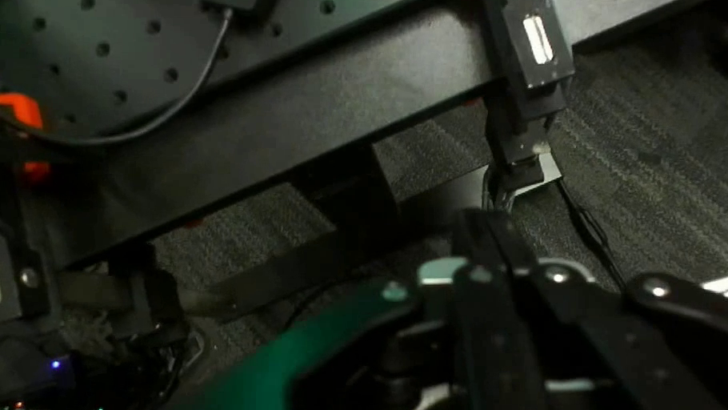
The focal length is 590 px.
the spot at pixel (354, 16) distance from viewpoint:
11 in
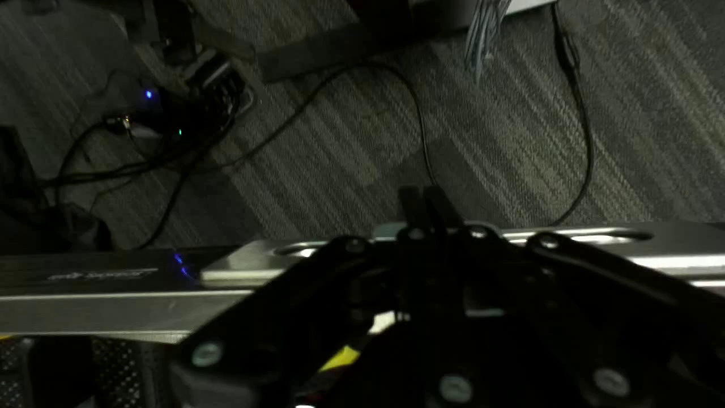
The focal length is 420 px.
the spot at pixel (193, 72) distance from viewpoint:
33 in
